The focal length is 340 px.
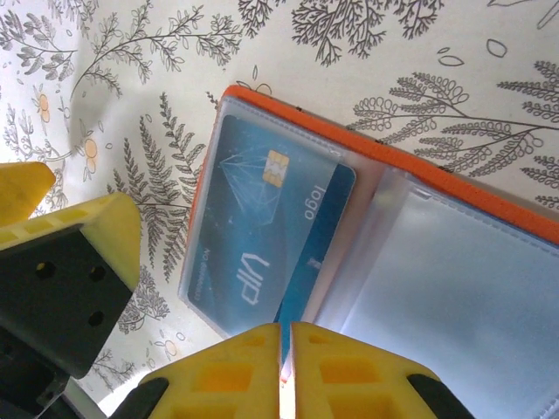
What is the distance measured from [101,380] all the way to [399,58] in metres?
0.276

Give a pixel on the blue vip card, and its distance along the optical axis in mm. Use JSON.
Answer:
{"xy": [263, 236], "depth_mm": 122}

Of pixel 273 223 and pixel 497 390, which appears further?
pixel 273 223

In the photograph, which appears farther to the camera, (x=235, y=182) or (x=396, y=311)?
(x=235, y=182)

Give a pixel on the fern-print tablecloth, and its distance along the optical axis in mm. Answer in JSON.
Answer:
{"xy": [437, 53], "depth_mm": 91}

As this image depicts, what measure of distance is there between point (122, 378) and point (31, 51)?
21.9cm

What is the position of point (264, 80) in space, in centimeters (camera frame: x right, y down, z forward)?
(-0.6, -4.6, 12.3)

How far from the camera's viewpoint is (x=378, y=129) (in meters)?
0.104

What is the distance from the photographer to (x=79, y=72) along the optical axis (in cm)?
18.7

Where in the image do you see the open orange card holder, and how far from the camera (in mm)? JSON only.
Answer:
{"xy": [300, 120], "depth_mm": 115}

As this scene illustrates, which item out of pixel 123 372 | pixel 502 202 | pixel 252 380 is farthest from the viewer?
pixel 123 372

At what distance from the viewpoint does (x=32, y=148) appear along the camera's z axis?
23.7 centimetres

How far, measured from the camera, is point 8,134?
257 millimetres

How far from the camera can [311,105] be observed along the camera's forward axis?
0.114 metres

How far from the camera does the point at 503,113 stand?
86mm

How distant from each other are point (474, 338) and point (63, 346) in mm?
131

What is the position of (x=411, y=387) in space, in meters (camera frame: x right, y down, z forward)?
(0.023, 0.032, 0.060)

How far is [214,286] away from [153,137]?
77 mm

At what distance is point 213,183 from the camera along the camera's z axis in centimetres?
13.2

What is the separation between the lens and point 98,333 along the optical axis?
0.127m
